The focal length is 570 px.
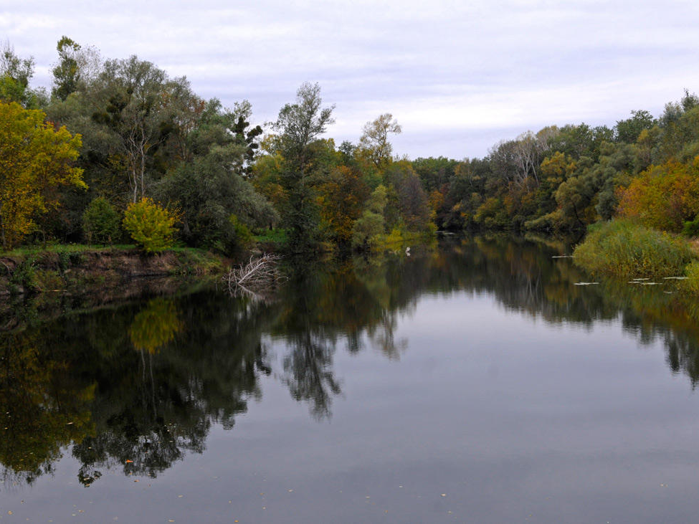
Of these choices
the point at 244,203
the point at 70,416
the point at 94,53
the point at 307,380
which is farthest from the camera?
the point at 94,53

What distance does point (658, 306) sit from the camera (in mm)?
18945

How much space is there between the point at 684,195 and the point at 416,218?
4953cm

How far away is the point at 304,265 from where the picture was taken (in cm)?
4205

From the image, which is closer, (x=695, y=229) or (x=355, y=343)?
(x=355, y=343)

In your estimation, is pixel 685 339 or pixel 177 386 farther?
pixel 685 339

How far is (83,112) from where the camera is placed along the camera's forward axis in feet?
133

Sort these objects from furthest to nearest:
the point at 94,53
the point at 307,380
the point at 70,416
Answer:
the point at 94,53, the point at 307,380, the point at 70,416

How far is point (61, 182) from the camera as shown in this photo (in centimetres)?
3030

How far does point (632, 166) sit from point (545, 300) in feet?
141

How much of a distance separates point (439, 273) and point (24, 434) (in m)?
26.7

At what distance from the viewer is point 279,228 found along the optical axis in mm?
56481

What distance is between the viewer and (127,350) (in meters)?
15.9

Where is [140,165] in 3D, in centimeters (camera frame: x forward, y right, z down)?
(4012, -1467, -678)

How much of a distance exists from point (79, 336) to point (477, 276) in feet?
68.4

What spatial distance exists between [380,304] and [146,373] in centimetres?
1138

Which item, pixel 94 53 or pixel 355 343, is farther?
pixel 94 53

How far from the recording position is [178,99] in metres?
46.2

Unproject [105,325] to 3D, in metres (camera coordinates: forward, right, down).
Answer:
(19.59, -8.34, 2.16)

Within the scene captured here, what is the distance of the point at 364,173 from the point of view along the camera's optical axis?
207ft

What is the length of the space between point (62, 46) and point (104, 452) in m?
54.4

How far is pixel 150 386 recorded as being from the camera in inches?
485

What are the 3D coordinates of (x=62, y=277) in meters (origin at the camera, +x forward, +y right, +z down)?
(28.52, -14.30, 0.79)
